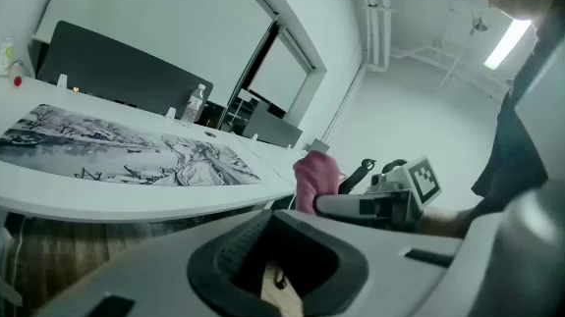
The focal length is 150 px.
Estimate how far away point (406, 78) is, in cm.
208.9
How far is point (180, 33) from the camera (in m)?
0.646
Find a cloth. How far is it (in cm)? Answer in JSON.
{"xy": [317, 173], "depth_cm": 20.2}
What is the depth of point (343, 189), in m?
1.908
